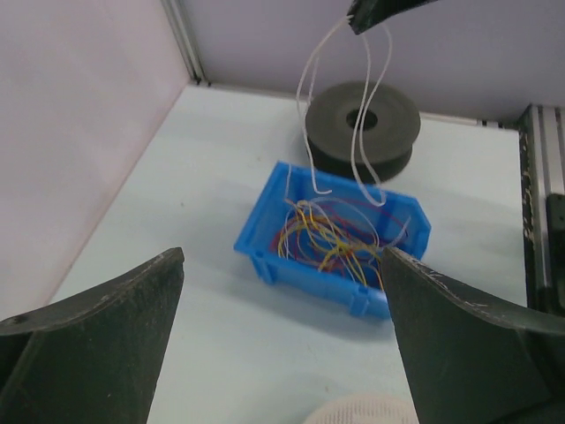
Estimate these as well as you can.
To line the blue rectangular plastic bin at (266, 221) up with the gripper, the robot's other arm would have to move it in this image to the right.
direction to move the blue rectangular plastic bin at (266, 221) to reach the white perforated plastic spool at (357, 408), left or right: right
